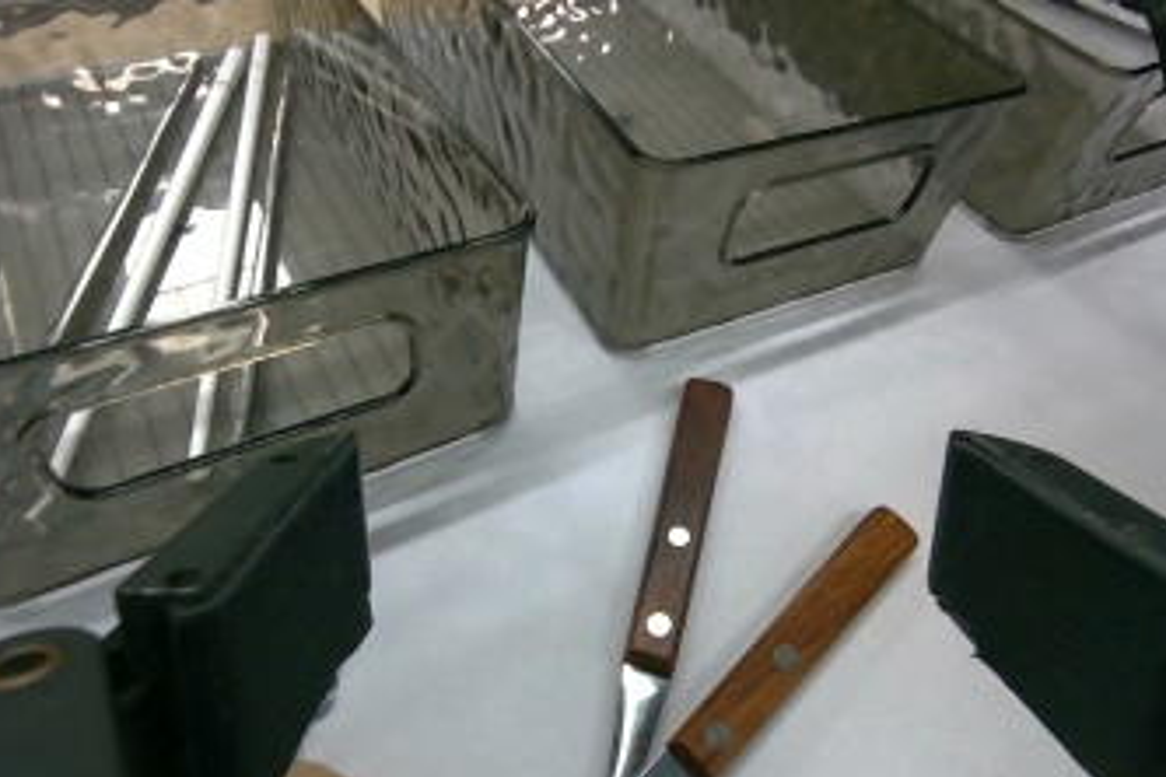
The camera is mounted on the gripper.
Can I get the width of the amber handle located at (719, 733) (inches)?
0.6 in
Which of these two is further from the camera: the white stick located at (187, 169), the amber handle located at (719, 733)?
1) the amber handle
2) the white stick
2
